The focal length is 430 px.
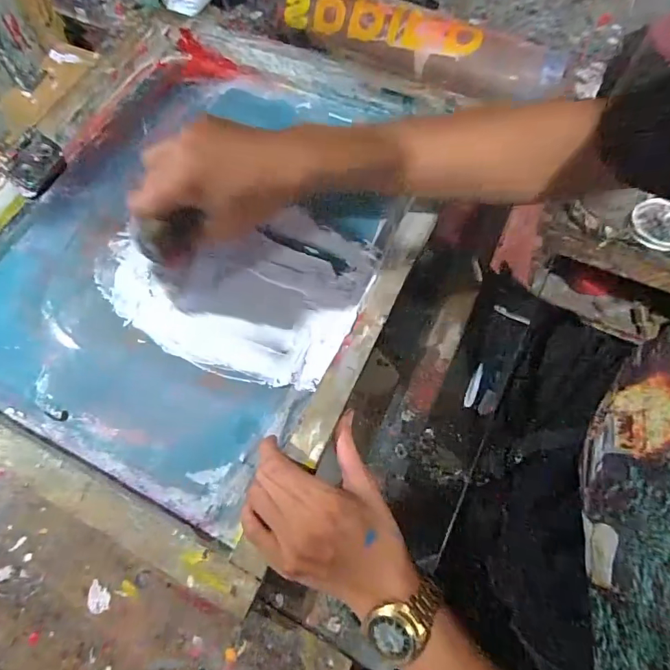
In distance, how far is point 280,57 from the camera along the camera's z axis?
514 millimetres

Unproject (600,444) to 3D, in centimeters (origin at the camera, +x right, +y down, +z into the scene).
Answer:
(18.8, 7.9, 33.7)

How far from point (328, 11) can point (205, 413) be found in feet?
1.59

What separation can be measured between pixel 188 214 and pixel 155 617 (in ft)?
1.03

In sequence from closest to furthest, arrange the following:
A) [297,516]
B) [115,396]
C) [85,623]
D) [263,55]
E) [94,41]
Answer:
[297,516]
[85,623]
[115,396]
[263,55]
[94,41]

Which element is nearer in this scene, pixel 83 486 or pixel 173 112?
pixel 83 486

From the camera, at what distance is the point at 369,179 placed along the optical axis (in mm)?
341

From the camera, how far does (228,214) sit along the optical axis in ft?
1.09

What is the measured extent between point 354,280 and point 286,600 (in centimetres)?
28.9

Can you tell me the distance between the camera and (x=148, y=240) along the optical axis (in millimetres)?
318

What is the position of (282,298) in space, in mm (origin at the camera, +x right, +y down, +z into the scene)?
(-57, -36, 428)

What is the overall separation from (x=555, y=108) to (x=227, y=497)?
0.40 meters

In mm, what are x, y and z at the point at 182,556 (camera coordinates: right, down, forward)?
(-114, 161, 301)

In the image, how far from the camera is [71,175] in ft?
1.56

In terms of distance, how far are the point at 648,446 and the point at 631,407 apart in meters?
0.03

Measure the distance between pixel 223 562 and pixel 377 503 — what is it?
4.73 inches

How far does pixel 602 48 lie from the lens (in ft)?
1.91

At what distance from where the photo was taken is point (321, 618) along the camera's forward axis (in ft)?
1.10

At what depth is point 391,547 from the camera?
11.92 inches

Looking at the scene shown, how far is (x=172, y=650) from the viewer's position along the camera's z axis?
0.31 m

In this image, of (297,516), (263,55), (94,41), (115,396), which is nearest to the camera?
(297,516)

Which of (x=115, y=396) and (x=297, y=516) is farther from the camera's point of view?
(x=115, y=396)

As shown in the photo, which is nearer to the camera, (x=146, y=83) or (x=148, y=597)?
(x=148, y=597)
